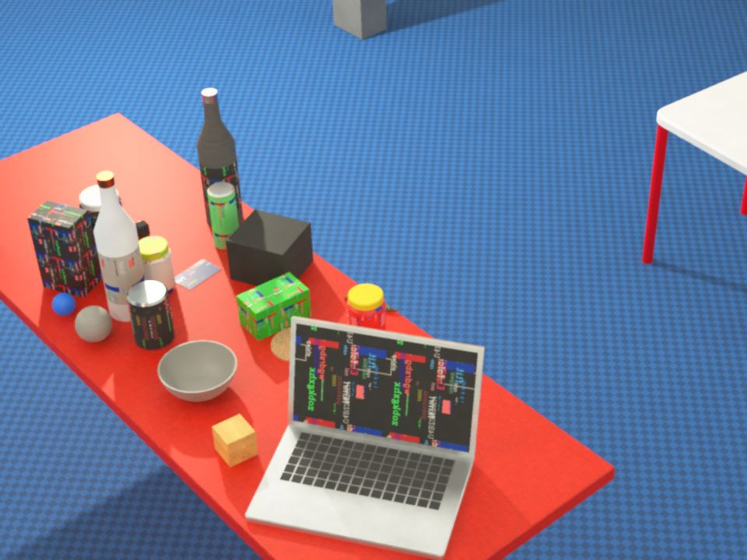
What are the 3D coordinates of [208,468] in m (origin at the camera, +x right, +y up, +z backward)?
(-0.270, -0.310, -2.151)

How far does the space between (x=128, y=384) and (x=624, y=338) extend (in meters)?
1.446

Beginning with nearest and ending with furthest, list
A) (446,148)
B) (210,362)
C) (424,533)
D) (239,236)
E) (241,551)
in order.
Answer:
(424,533), (210,362), (239,236), (241,551), (446,148)

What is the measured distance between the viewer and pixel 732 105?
329.0cm

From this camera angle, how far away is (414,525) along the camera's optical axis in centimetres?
202.4

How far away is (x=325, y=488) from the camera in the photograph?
209.1 centimetres

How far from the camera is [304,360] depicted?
7.084ft

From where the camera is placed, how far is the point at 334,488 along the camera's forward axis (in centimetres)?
209.0

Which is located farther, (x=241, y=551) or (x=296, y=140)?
(x=296, y=140)

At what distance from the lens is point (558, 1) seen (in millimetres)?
4810

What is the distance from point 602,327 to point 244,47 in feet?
6.187

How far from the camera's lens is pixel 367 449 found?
7.072 feet

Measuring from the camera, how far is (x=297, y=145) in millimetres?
4075

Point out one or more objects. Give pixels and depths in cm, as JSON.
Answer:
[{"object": "can", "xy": [222, 212], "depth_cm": 257.1}, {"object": "box", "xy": [64, 248], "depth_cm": 245.8}]

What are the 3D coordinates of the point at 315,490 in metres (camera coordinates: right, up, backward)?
(-0.092, -0.335, -2.089)

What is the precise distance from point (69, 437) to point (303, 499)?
1.173 meters

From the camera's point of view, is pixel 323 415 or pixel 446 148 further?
pixel 446 148

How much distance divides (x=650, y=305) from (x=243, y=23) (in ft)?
6.740
